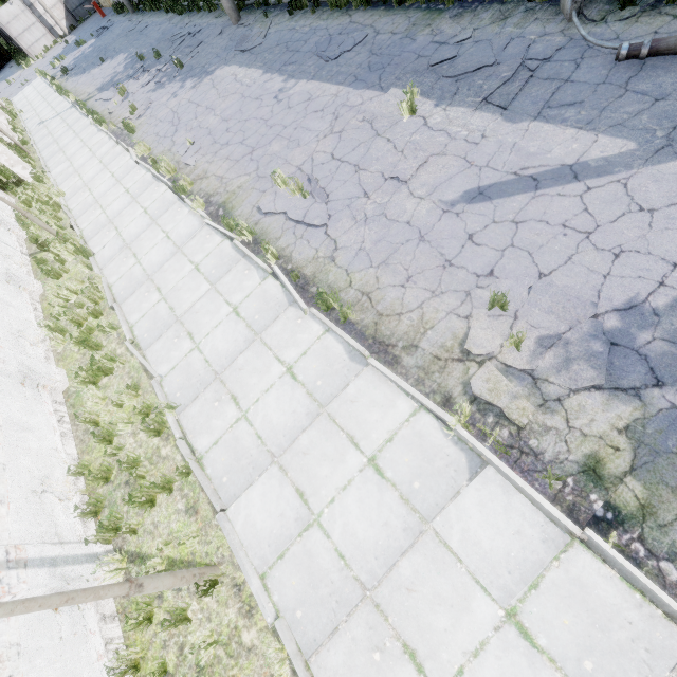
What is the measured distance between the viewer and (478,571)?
3.50 meters

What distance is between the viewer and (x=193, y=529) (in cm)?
474

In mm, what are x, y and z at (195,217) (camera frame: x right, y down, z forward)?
(-3695, -3122, 8727)

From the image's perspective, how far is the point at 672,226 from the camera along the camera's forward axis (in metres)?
4.38

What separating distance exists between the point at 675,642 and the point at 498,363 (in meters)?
2.82

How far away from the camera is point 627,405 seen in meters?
3.69

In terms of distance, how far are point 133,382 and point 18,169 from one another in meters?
15.8

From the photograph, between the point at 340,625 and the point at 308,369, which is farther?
the point at 308,369

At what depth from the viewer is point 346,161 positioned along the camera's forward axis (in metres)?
7.56

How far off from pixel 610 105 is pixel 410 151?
10.9ft

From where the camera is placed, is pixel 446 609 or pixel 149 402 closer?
pixel 446 609

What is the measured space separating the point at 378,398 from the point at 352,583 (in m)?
2.18

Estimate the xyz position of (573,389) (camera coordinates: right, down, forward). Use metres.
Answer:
(2.74, 0.60, 3.94)

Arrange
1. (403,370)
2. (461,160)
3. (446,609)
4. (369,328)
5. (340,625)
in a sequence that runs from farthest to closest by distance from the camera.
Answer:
1. (461,160)
2. (369,328)
3. (403,370)
4. (340,625)
5. (446,609)

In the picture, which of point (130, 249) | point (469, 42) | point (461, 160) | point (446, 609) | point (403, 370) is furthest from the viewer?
point (130, 249)

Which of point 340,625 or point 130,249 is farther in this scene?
point 130,249

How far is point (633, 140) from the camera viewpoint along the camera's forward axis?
5.17 m

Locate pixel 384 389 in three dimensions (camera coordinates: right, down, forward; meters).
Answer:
(0.65, 0.72, 4.78)

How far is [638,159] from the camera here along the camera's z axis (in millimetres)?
4992

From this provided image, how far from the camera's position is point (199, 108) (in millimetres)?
12203

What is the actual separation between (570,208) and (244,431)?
19.6 ft

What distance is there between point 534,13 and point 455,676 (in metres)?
11.8

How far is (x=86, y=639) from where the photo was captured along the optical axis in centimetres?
420
